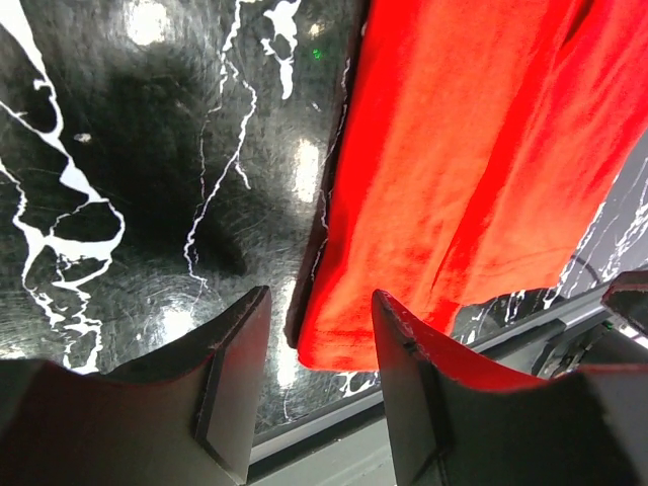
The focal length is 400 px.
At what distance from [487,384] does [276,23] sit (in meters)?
0.107

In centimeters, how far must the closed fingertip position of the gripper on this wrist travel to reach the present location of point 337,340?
4.0

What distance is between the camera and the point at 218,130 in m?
0.119

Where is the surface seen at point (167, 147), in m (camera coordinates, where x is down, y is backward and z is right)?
(-0.029, -0.113, -0.046)

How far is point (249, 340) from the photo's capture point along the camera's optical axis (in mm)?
110

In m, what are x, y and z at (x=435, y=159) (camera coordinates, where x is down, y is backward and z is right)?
(-0.038, -0.171, 0.048)

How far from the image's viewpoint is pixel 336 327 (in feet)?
0.584

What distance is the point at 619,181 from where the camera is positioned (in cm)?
29.9

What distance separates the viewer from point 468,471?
0.060 metres

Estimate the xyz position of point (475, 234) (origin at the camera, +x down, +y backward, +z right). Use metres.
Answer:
(-0.007, -0.212, 0.081)

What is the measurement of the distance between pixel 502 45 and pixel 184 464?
181 millimetres

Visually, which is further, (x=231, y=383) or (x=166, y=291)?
(x=166, y=291)

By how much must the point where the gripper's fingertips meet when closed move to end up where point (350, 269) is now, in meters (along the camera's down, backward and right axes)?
(-0.010, -0.017, 0.012)

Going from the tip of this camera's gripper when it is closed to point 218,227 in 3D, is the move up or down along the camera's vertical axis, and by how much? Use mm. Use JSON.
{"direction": "up", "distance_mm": 26}

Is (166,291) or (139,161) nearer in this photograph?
(139,161)

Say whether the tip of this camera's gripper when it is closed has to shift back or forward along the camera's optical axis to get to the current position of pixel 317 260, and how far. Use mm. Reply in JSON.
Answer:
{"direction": "forward", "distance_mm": 20}

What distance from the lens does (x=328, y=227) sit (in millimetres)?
162

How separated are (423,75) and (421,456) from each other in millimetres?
125

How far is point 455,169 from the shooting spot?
0.596 ft

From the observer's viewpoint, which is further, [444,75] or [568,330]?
[568,330]

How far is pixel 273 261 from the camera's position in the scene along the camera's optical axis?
0.513 ft

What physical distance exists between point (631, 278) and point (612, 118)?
10.5 centimetres

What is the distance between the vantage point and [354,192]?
0.149 m

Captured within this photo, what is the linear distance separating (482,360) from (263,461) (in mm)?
198

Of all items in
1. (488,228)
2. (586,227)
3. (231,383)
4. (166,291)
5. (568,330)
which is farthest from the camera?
(568,330)

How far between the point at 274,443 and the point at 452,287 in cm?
13.8

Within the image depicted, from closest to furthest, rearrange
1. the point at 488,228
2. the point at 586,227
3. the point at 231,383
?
the point at 231,383 < the point at 488,228 < the point at 586,227
